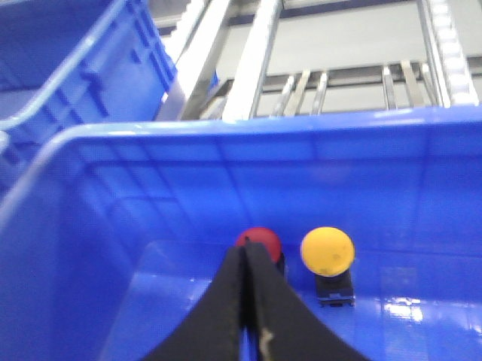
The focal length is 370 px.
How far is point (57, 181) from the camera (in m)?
0.302
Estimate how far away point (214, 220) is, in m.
0.358
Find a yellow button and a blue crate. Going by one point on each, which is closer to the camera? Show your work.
Yellow button: at (327, 247), depth ≈ 28.0 cm
Blue crate: at (121, 221), depth ≈ 37.2 cm
Comparison: 28.0 < 37.2
Answer: yellow button
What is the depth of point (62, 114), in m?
0.387
